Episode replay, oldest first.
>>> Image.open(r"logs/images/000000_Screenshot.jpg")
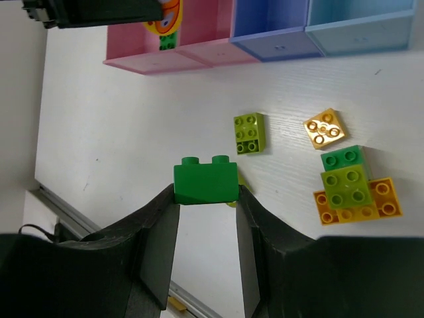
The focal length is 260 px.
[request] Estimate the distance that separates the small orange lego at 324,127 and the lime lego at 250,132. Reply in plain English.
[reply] The distance of the small orange lego at 324,127 from the lime lego at 250,132 is about 84 millimetres.
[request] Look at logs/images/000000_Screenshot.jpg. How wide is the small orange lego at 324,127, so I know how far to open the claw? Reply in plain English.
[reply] The width of the small orange lego at 324,127 is 33 millimetres.
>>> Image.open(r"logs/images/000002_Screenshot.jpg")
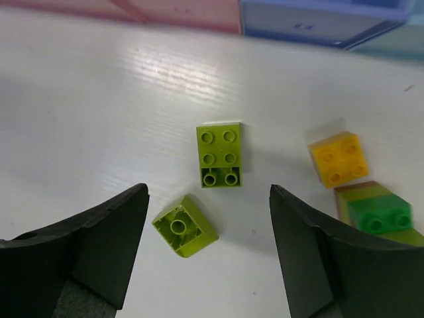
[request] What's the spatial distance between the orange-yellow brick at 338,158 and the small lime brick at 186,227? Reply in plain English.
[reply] The orange-yellow brick at 338,158 and the small lime brick at 186,227 sit about 126 millimetres from each other.
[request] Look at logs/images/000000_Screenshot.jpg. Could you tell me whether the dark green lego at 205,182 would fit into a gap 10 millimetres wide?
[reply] no
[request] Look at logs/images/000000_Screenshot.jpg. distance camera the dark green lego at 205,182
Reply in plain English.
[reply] The estimated depth of the dark green lego at 205,182 from the camera is 133 millimetres.
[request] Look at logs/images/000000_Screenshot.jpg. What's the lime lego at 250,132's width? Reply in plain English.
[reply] The physical width of the lime lego at 250,132 comes out to 36 millimetres.
